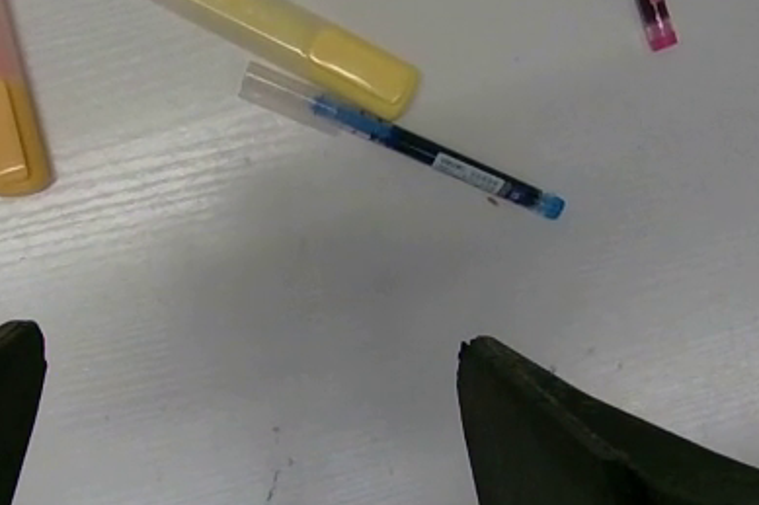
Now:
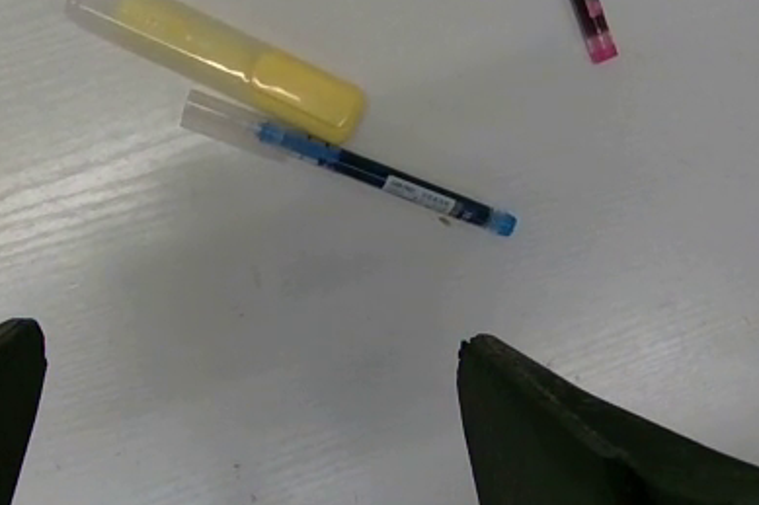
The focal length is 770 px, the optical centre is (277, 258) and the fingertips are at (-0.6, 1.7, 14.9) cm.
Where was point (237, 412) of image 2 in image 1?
[279, 376]
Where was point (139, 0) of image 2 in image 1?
out of view
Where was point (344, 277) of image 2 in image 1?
[390, 252]
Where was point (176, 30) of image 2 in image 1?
[238, 3]
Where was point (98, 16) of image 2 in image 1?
out of view
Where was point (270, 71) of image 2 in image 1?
[327, 47]
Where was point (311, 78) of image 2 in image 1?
[367, 56]
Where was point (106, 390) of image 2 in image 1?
[155, 347]
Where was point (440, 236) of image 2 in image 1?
[488, 217]
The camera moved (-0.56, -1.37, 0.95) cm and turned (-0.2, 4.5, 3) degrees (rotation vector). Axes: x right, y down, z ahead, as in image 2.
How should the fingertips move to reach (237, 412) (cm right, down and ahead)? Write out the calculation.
In image 1: (279, 376)
Lens distortion: small
Corrected for the turn = (279, 376) rotated by (0.2, -4.5, -3) degrees = (225, 375)
Disparity in y = 375 - 412 = -37 px
Pixels from centre = 375 - 258 = 117 px
Depth = (focal length * move down - pixels from centre * move ahead) / disparity = (770 * (-1.37) - 117 * 0.95) / (-37) = (-1054.9 - 111.15) / (-37) = -1166.05 / (-37) = 31.5 cm
Right of the camera = (x - centre x) * depth / focal length = (237 - 277) * 31.5 / 770 = -1.6 cm
Down from the camera = (y - centre y) * depth / focal length = (412 - 258) * 31.5 / 770 = 6.3 cm
Offset = (right, down, depth) - fingertips = (-1.6, 6.3, 31.5) - (-0.6, 1.7, 14.9) = (-1.0, 4.6, 16.6) cm
Would the fingertips close on that exact spot? no
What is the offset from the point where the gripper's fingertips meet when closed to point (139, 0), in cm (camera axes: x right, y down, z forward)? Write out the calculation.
In image 1: out of view, so can't triangulate
Depth by eye ≈ 28.6 cm
Right of the camera = (x - centre x) * depth / focal length = (139 - 277) * 28.6 / 770 = -5.1 cm
Down from the camera = (y - centre y) * depth / focal length = (0 - 258) * 28.6 / 770 = -9.6 cm
Offset = (right, down, depth) - fingertips = (-5.1, -9.6, 28.6) - (-0.6, 1.7, 14.9) = (-4.5, -11.3, 13.7) cm
Would the fingertips close on that exact spot? no
